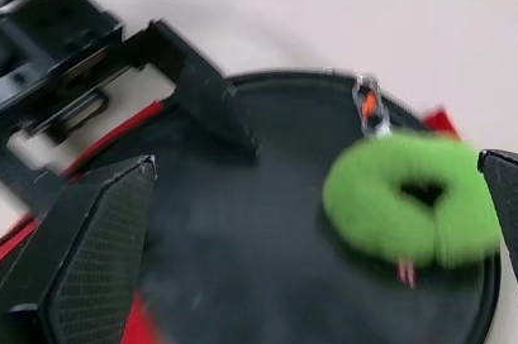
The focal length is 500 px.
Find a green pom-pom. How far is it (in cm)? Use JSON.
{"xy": [381, 221], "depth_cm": 19.1}
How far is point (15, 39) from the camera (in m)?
0.180
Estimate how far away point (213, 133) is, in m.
0.228
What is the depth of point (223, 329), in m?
0.185
